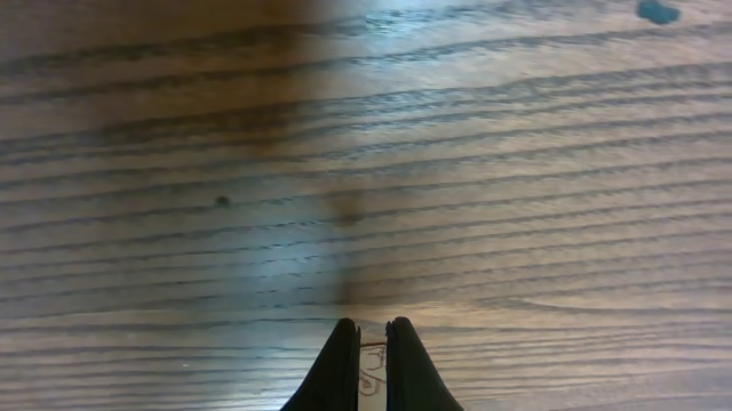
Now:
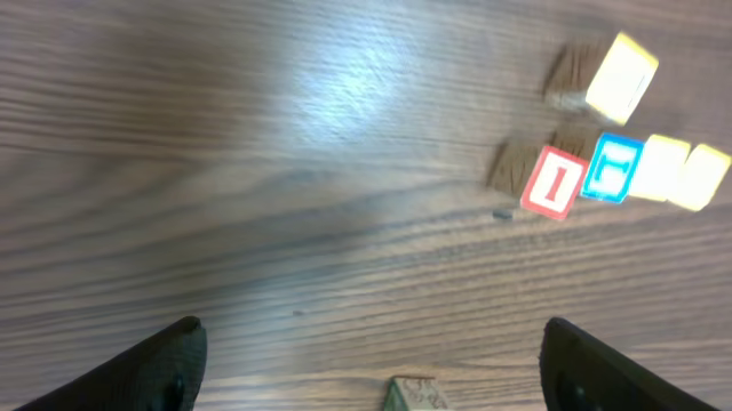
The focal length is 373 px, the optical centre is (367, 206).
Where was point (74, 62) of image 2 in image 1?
out of view
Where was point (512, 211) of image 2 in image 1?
[680, 4]
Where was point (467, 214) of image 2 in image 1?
[583, 1]
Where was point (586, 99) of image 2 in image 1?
out of view
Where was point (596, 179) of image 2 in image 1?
out of view
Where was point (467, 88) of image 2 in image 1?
out of view
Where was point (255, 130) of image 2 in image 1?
out of view
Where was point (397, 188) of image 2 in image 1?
out of view
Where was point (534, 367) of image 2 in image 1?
[640, 312]
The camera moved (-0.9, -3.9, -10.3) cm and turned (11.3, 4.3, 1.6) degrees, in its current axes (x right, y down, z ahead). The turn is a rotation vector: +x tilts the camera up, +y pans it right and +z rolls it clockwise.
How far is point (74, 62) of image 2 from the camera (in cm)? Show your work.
In image 1: out of view, so can't triangulate
Estimated depth ≈ 14.7 cm
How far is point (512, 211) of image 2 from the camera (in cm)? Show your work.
In image 1: (680, 4)
Lens distortion: small
Corrected for the turn = (680, 4) rotated by (-11.3, -4.3, -1.6) degrees = (609, 92)
Disparity in y = 92 − 211 = -119 px
Pixels from centre = 92 − 206 = -114 px
Depth = (focal length × move down − pixels from centre × move ahead) ÷ disparity = (373 × (-3.9) − (-114) × (-10.3)) ÷ (-119) = (-1454.7 − 1174.2) ÷ (-119) = -2628.9 ÷ (-119) = 22.1 cm
